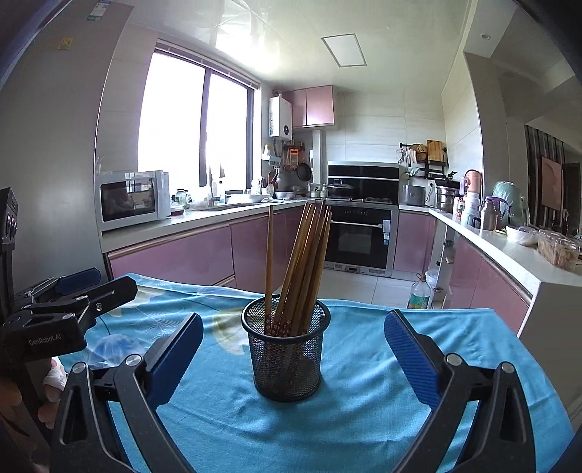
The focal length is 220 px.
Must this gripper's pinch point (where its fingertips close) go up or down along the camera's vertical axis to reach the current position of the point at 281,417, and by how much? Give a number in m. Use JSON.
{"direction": "down", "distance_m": 0.137}

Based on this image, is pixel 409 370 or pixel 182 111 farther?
pixel 182 111

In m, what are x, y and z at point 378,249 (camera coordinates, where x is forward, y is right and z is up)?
(2.259, 0.919, 0.022)

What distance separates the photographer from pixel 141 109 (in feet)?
3.27

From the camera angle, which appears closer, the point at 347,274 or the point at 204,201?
the point at 204,201

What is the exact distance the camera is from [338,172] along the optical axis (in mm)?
2634

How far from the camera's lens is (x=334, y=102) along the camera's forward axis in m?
2.27

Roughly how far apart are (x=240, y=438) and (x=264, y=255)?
1.48m

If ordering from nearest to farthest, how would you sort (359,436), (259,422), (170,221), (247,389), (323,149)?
(359,436) → (259,422) → (247,389) → (170,221) → (323,149)

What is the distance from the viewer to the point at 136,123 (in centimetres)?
100.6

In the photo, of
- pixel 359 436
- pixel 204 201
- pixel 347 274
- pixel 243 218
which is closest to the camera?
pixel 359 436

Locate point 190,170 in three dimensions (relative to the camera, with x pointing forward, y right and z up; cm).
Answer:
(166.6, -86.0, 69.3)

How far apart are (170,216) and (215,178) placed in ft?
2.25

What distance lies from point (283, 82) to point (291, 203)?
1711 mm

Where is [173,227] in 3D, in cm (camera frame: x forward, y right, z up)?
(87.4, -51.7, 10.6)

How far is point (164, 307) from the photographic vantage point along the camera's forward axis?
15.03 inches

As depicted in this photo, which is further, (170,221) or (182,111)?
(182,111)

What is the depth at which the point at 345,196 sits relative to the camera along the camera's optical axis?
245.3 centimetres

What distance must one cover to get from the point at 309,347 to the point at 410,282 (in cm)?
233.3

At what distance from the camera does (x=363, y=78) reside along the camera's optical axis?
190.7 cm

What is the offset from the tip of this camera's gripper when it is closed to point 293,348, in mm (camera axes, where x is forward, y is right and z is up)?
(56, 0, -49)

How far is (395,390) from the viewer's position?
0.678 feet

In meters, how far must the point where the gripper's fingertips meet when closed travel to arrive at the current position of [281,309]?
0.12

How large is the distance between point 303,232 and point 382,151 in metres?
2.74

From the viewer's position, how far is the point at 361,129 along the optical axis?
2470 millimetres

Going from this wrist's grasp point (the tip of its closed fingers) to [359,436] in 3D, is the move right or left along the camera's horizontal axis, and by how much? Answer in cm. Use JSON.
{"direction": "right", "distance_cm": 6.5}

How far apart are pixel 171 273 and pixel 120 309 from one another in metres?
0.56
